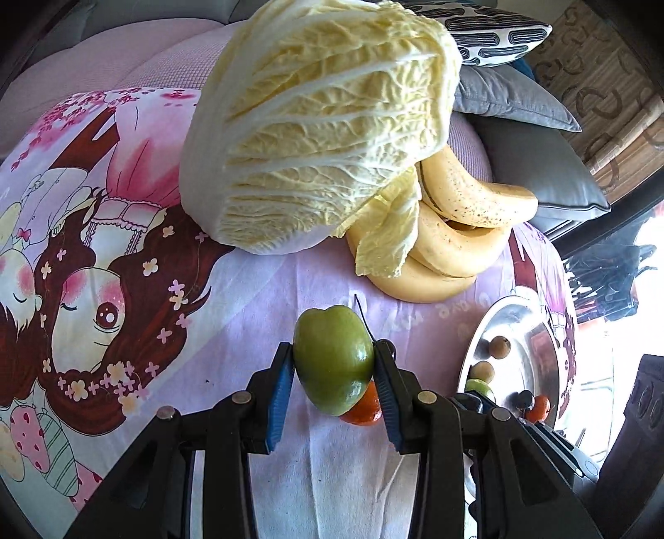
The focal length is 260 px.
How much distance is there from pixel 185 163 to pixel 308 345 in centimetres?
10.6

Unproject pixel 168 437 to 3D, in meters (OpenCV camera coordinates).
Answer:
(-0.049, 0.046, 0.055)

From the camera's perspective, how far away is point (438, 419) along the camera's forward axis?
2.59 inches

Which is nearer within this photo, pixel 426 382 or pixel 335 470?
pixel 335 470

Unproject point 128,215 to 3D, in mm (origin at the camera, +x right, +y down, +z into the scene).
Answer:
(-160, -55, 148)

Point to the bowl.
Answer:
(484, 328)

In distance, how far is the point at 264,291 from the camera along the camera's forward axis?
17.4cm

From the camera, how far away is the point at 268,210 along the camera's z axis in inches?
4.06

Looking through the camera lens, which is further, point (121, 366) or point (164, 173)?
point (164, 173)

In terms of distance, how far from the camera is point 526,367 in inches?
9.71

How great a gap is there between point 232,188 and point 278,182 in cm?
2.5

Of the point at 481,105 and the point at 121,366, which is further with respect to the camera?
the point at 481,105

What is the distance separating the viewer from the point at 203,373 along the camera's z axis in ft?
0.467

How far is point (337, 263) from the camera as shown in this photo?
19.8cm

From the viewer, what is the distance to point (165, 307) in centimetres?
14.6

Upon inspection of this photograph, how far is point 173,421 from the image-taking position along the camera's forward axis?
0.063 meters

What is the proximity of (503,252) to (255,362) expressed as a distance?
1.116 feet

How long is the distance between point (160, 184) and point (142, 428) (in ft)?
0.630
